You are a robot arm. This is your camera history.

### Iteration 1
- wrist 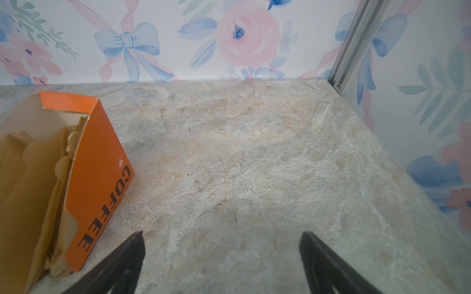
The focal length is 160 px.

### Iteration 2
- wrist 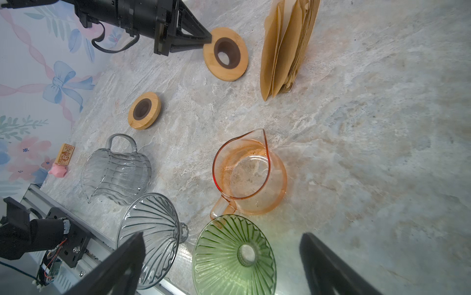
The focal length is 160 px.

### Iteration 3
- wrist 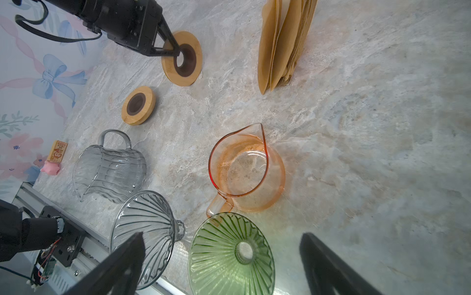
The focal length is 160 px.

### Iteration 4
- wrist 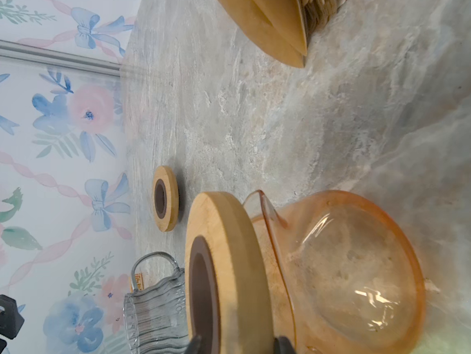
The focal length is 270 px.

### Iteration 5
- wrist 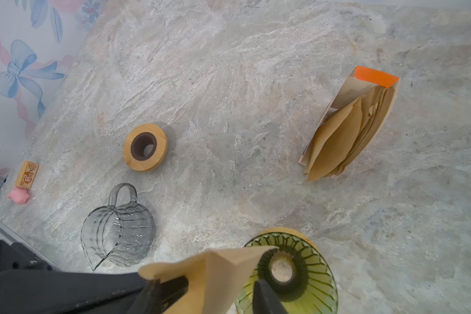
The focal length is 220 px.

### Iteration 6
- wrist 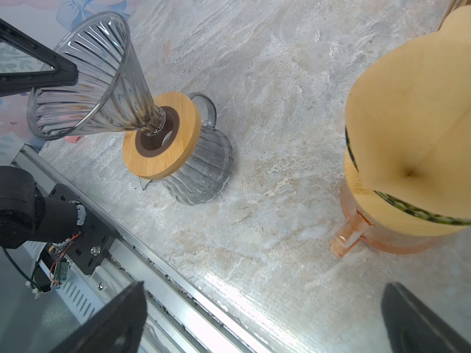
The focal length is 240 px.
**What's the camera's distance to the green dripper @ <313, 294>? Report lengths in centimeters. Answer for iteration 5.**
22.8 centimeters.

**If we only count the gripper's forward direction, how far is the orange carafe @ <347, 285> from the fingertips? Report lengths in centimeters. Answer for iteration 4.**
8.0 centimeters.

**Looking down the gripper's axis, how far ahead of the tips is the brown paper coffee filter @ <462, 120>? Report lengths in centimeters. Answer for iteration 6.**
7.8 centimeters.

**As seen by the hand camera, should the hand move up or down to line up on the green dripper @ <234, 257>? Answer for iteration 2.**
Down.

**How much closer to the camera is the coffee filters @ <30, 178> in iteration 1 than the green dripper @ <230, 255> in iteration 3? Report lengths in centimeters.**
10.2 centimeters.

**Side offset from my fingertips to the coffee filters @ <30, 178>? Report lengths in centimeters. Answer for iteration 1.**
Left by 14.6 centimeters.

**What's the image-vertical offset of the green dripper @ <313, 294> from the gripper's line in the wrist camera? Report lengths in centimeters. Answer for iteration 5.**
Down by 12.6 centimeters.

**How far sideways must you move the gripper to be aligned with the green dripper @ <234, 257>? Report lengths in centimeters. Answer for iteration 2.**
Right by 1.8 centimeters.

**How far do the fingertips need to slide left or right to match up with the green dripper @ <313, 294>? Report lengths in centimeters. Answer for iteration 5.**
Right by 11.3 centimeters.

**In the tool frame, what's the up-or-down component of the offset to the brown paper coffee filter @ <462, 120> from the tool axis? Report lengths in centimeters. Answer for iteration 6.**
Up by 4.0 centimeters.

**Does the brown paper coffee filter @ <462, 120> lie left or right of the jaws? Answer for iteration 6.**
Right.

